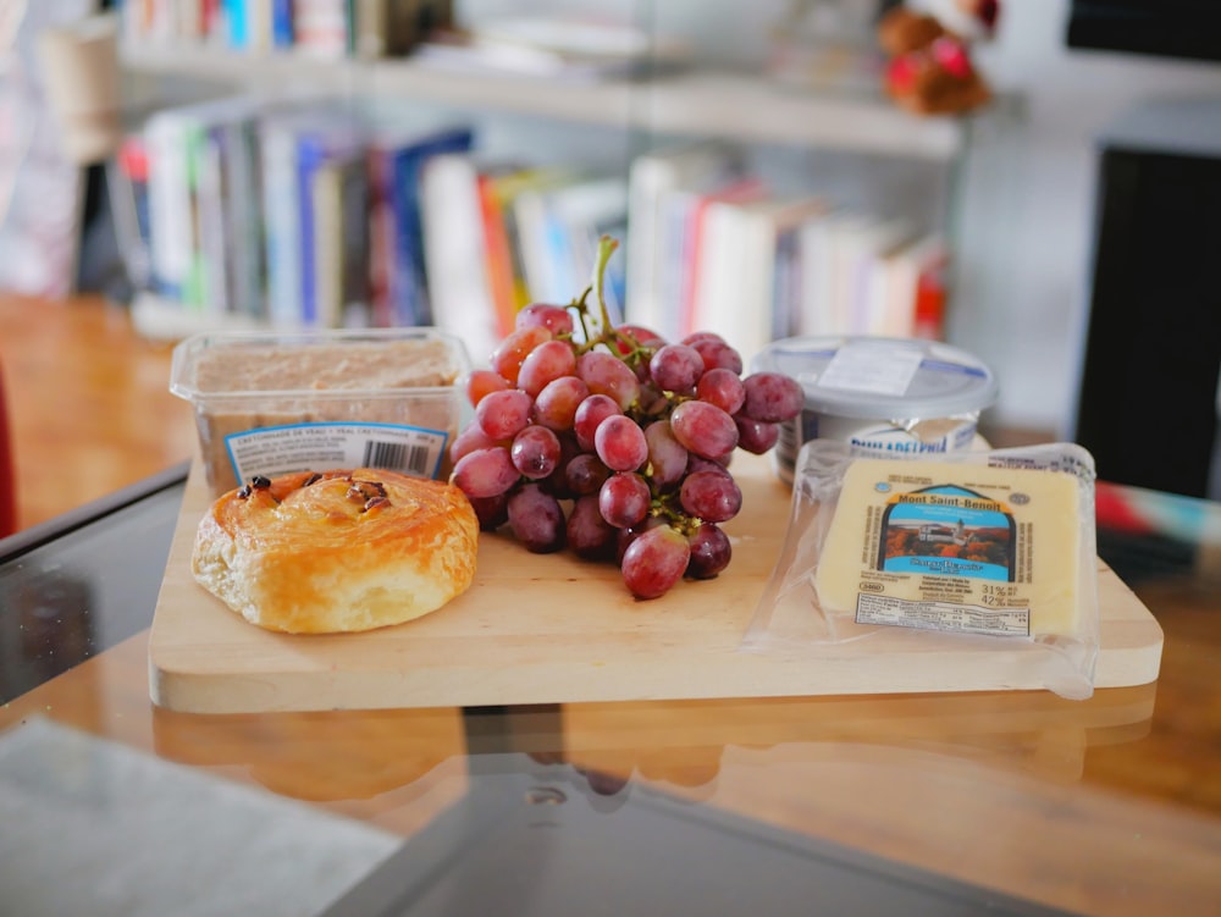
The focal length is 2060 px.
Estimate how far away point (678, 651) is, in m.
0.786
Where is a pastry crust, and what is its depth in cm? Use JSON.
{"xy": [337, 548], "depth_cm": 77.8}
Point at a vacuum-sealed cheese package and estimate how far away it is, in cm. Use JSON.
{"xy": [944, 559], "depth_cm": 80.7}
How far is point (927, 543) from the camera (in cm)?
81.2
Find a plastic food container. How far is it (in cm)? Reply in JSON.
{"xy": [321, 401], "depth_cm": 88.3}
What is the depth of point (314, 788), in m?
0.738
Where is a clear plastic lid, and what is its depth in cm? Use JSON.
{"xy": [880, 376], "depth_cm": 91.9}
